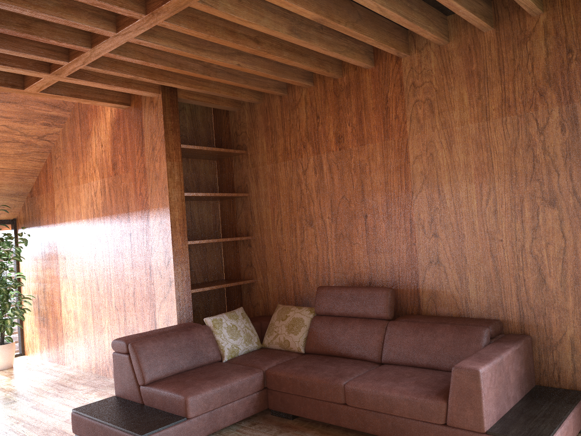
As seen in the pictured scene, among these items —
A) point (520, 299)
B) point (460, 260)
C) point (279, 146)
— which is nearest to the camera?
point (520, 299)

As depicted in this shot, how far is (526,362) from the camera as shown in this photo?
9.20ft

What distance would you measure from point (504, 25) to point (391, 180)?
1.17m

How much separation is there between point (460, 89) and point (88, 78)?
8.06 feet

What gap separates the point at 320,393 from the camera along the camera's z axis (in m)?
2.95

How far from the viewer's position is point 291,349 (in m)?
3.60

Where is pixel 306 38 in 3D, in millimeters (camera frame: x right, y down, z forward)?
(47, -1089, 3001)

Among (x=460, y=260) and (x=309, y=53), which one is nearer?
(x=460, y=260)

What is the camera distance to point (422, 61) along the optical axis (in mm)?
3319

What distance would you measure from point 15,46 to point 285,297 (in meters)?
2.59

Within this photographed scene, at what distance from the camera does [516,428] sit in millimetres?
2337

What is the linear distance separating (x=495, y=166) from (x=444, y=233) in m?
0.53

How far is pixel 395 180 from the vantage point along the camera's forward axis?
348 centimetres

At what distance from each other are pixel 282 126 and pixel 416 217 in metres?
1.42

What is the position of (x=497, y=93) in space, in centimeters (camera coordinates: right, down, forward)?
(119, -76, 301)

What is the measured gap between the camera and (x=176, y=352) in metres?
3.30

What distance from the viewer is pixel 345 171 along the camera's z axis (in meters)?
3.76

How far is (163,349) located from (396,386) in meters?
1.51

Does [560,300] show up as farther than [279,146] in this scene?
No

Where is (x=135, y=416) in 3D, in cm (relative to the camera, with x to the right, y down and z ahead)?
(-93, 112, 288)

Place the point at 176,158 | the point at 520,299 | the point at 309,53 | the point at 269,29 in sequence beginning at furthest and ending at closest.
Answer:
the point at 176,158
the point at 309,53
the point at 520,299
the point at 269,29

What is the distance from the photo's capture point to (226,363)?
3427 millimetres

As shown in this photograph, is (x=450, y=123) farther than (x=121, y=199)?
No
